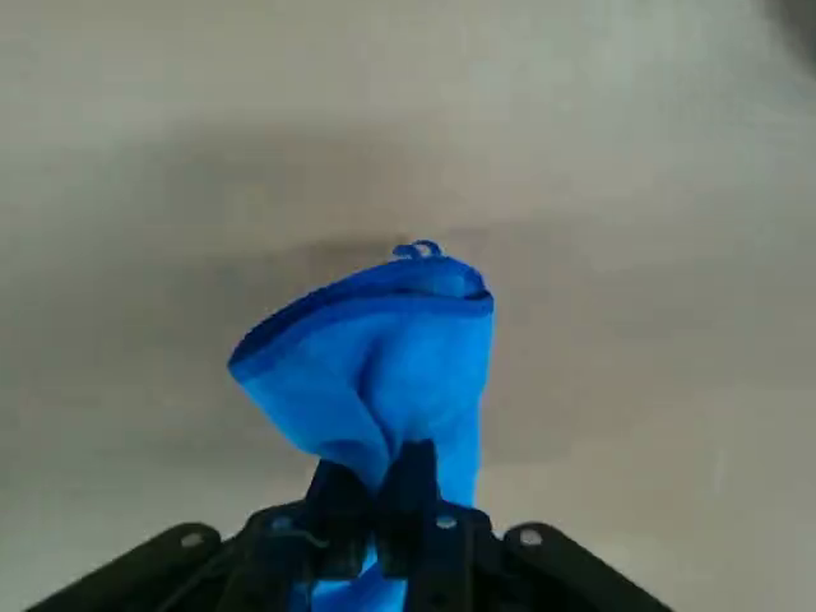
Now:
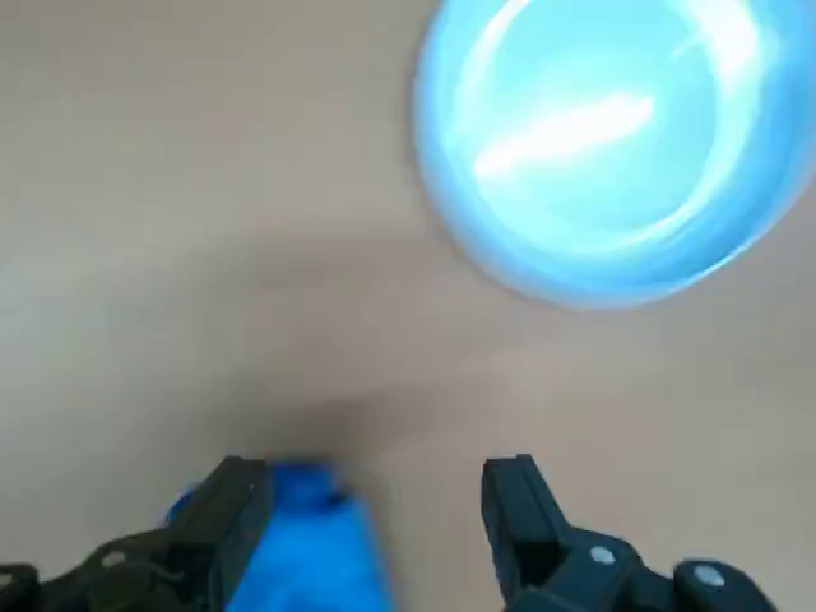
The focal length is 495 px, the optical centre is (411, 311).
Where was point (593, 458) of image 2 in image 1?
[799, 300]
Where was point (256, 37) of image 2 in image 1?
out of view
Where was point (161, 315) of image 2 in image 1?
[365, 30]
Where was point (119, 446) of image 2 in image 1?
[279, 197]
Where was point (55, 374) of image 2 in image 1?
[217, 88]
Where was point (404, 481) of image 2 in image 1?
[593, 292]
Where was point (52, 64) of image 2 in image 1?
out of view
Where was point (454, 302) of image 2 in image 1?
[720, 81]
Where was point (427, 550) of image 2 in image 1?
[592, 372]
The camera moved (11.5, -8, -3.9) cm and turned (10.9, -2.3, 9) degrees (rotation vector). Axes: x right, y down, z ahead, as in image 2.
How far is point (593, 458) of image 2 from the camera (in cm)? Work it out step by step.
Match in image 1: (799, 300)
Lens distortion: small
With the camera's turn undone = (799, 300) rotated by (-10.9, 2.3, -9) degrees = (834, 331)
Shift in x = 834 - 593 = 241 px
Pixels from centre = 834 - 411 = 423 px
Depth = (focal length · move right - pixels from centre · move ahead) / shift = (495 · 11.5 - 423 · (-3.9)) / 241 = (5692.5 - (-1649.7)) / 241 = 7342.2 / 241 = 30.5 cm
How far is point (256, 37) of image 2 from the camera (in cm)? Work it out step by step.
Match in image 1: out of view, so can't triangulate
Depth ≈ 25.3 cm
